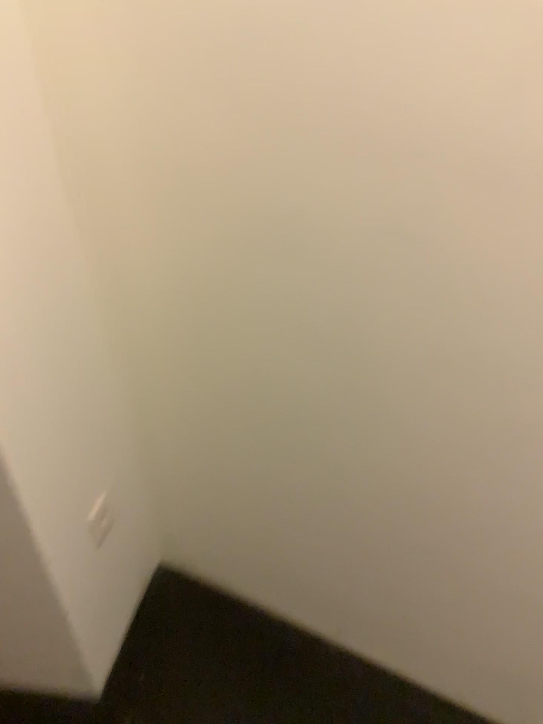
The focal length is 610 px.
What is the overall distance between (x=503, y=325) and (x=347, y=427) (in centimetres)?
35

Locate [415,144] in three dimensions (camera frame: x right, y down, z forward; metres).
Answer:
(0.18, -0.26, 0.76)

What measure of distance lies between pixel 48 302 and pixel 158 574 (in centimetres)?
87

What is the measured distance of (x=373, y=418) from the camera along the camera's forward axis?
1.02 m

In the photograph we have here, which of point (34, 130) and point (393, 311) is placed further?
point (34, 130)

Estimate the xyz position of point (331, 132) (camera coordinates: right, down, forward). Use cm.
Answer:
(8, -30, 82)

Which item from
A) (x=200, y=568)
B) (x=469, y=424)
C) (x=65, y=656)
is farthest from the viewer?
(x=200, y=568)

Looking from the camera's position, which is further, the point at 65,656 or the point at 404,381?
the point at 65,656

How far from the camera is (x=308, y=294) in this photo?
38.3 inches

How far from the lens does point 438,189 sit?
78cm

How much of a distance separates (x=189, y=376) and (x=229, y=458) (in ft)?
0.66

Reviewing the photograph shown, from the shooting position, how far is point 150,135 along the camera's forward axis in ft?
3.25

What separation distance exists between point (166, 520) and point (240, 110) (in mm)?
1063

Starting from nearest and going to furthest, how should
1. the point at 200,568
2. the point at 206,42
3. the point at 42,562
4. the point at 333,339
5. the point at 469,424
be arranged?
the point at 206,42
the point at 469,424
the point at 333,339
the point at 42,562
the point at 200,568

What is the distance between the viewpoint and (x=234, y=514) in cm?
139

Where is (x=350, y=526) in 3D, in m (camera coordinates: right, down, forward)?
(0.16, 0.33, 1.19)

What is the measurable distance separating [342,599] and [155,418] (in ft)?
1.87

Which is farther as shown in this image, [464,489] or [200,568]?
[200,568]

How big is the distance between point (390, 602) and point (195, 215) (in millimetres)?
852

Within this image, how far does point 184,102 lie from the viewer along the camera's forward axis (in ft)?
3.02

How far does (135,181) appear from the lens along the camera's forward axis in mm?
1055

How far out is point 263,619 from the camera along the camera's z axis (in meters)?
1.50

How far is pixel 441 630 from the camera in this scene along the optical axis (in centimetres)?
119
